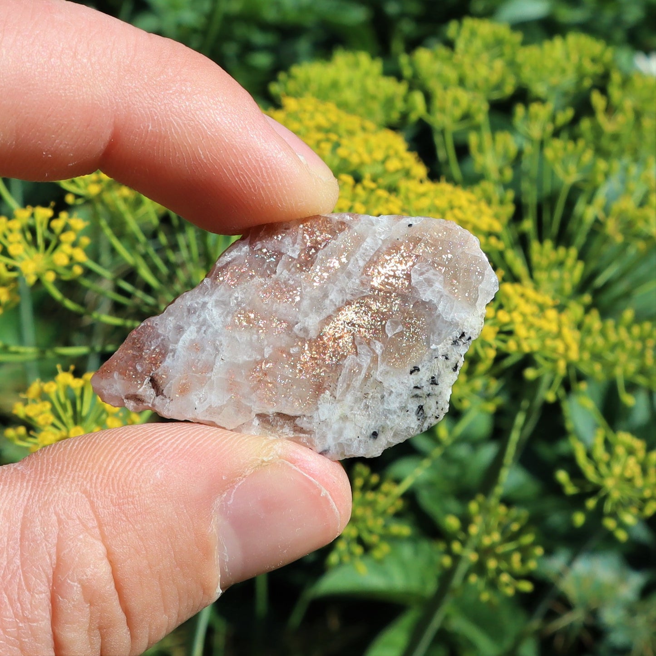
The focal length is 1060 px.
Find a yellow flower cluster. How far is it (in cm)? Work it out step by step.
Position in the image: (423, 204)
Endpoints: (340, 188), (500, 219)
Size in pixels = sqrt((500 - 340)**2 + (219 - 188)**2) = 163 px
True size ~ 3.5 cm
Depth = focal length * true size / size in pixels = 1060 * 3.5 / 163 = 22.8 cm
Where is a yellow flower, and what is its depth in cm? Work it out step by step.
Position in the image: (349, 141)
Endpoints: (271, 110), (423, 178)
Size in pixels = sqrt((423 - 271)**2 + (178 - 110)**2) = 167 px
True size ~ 3.7 cm
Depth = focal length * true size / size in pixels = 1060 * 3.7 / 167 = 23.5 cm
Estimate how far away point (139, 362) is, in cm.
18.8
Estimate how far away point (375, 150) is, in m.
0.23
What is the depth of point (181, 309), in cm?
19.1
